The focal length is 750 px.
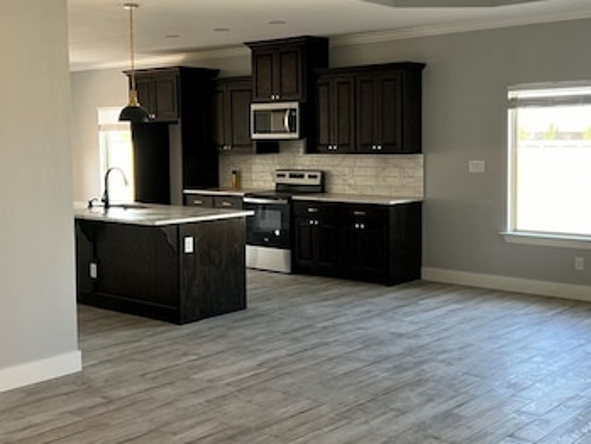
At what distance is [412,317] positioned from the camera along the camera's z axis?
6438 mm

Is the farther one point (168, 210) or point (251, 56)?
point (251, 56)

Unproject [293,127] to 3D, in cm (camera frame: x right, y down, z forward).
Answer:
(-2, -109, 862)

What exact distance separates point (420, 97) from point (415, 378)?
13.0 ft

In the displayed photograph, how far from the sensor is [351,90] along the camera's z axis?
26.9 ft

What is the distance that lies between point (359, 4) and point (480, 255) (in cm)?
291

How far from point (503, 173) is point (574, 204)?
0.75 m

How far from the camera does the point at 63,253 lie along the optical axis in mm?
5049

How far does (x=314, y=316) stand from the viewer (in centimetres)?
655

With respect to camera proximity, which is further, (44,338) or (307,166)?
(307,166)

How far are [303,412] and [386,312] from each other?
98.4 inches

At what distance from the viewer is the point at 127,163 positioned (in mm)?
11362

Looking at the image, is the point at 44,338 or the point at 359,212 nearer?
the point at 44,338

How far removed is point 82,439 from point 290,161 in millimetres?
5737

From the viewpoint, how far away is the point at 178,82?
31.9 ft

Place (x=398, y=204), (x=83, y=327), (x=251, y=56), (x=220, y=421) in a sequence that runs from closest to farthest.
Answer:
(x=220, y=421) < (x=83, y=327) < (x=398, y=204) < (x=251, y=56)

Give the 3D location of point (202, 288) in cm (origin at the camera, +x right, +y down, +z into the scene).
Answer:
(-78, 56, 640)

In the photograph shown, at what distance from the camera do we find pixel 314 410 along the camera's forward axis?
4.30 meters

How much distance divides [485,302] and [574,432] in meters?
3.10

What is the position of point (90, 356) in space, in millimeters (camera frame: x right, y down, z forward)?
(-1454, 953, 5433)

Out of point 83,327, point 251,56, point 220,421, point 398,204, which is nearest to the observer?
point 220,421

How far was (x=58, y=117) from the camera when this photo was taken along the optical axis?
494 cm

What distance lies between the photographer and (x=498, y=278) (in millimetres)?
7572
